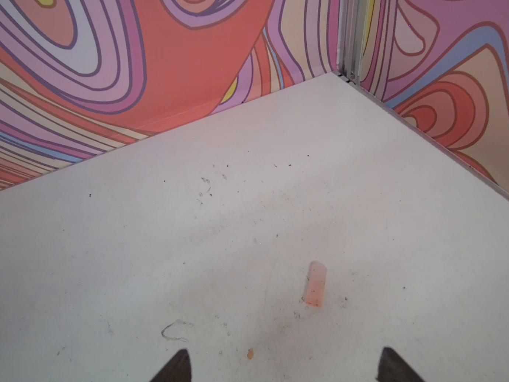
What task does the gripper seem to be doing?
Perhaps approaching a small object to pick it up
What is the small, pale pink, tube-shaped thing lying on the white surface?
Possibly a translucent cap or short tube
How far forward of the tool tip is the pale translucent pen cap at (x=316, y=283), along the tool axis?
12.8 cm
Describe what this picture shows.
A small pale pink translucent tube-shaped piece lies on a marked white surface enclosed by walls with colourful swirling patterns, with dark gripper tips at the bottom edge.
